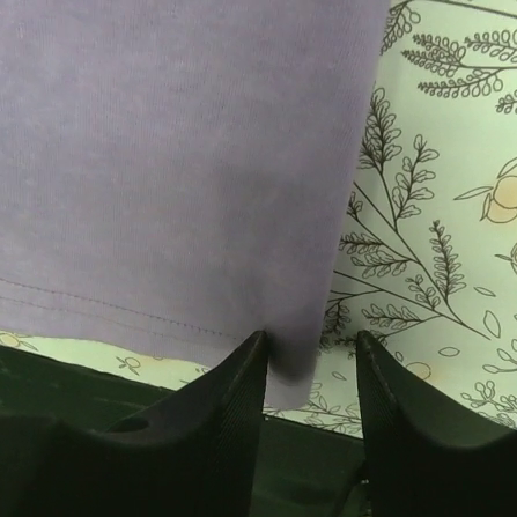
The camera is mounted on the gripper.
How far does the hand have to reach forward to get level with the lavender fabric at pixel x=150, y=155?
2.2 cm.
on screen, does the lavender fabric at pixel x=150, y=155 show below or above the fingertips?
Above.
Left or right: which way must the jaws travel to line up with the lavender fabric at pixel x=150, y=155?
Left.
